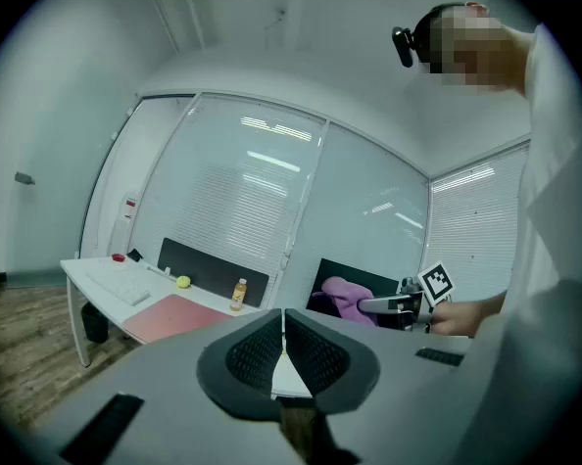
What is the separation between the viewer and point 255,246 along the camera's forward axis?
0.955m

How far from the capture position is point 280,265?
37.92 inches

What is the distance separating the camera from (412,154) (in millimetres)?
1221

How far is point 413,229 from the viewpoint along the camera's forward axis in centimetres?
114.4

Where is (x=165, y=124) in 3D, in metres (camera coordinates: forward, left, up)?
(0.966, 1.192, 1.060)

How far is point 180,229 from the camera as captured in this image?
2.922 feet

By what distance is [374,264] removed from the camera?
1.058m

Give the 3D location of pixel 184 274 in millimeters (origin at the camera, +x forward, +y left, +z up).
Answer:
(838, 713, -281)

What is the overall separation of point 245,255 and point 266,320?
90.8 cm

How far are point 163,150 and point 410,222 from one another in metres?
2.228

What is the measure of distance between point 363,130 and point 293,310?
1.605m

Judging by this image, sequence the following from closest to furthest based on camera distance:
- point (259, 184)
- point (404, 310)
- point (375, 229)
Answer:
point (404, 310), point (259, 184), point (375, 229)

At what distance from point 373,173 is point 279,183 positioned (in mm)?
807

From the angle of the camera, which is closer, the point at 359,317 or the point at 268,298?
the point at 359,317

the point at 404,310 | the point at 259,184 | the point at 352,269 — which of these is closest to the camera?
the point at 404,310

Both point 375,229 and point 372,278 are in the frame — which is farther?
point 375,229

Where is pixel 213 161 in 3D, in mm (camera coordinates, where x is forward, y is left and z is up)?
(968, 575, 541)

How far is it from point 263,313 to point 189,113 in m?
1.718

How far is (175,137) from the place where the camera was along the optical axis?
940mm

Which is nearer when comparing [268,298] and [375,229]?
[268,298]

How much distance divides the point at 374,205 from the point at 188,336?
130.6cm

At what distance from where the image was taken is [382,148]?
1180 mm

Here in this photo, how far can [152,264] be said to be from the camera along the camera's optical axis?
32.57 inches
